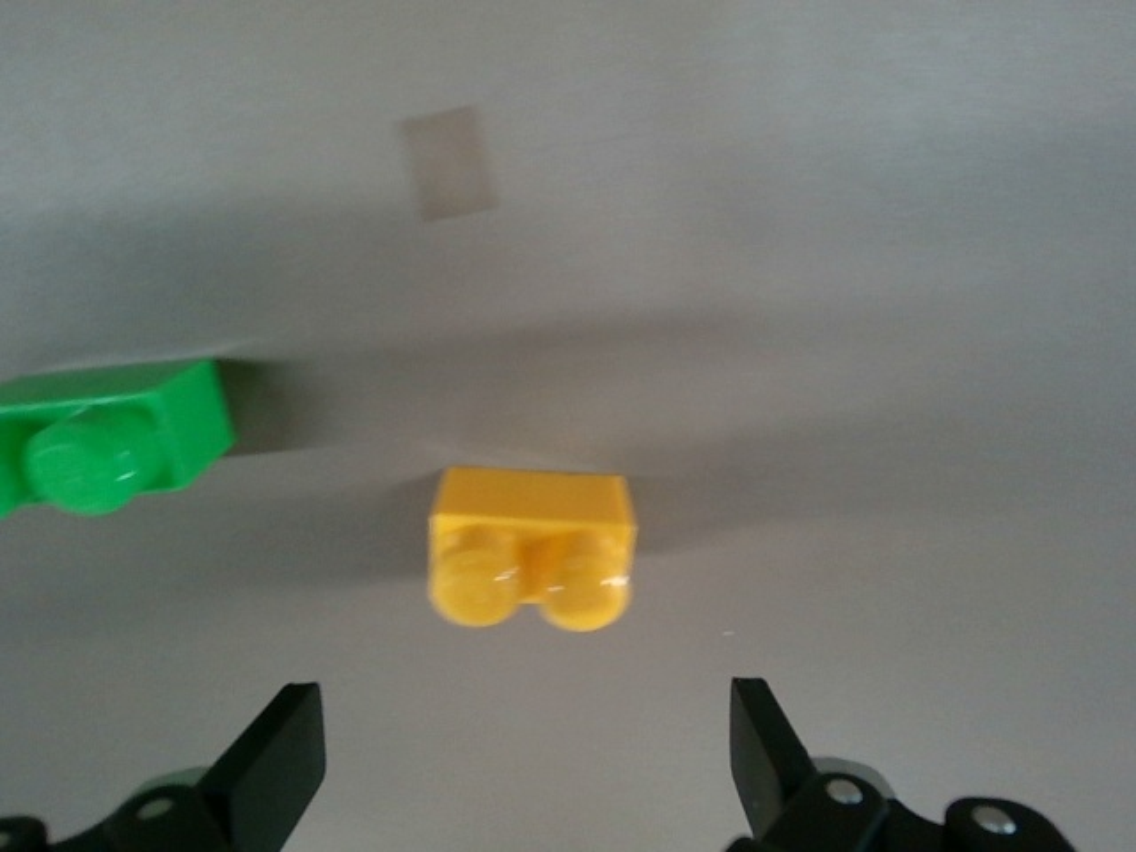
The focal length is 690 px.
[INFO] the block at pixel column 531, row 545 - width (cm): 4.5
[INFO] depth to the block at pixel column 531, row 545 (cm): 21.6
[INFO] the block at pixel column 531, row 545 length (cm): 6.4
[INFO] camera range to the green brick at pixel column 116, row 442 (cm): 18.1
